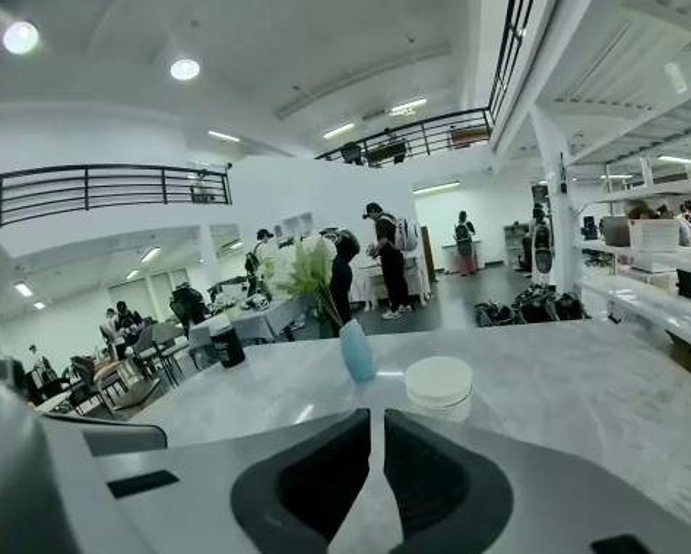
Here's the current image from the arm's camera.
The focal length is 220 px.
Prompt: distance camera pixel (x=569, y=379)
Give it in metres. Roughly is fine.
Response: Looks like 0.22 m.

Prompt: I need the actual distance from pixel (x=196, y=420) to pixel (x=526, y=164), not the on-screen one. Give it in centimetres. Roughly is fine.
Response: Straight line: 626 cm.

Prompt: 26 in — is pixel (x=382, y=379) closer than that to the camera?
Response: yes

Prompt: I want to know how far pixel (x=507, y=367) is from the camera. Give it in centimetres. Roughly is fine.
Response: Maybe 31 cm.

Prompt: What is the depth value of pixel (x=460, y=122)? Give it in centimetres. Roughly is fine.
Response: Pixel (x=460, y=122) sits about 393 cm away.

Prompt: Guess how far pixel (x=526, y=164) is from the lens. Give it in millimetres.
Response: I'd say 3812 mm.

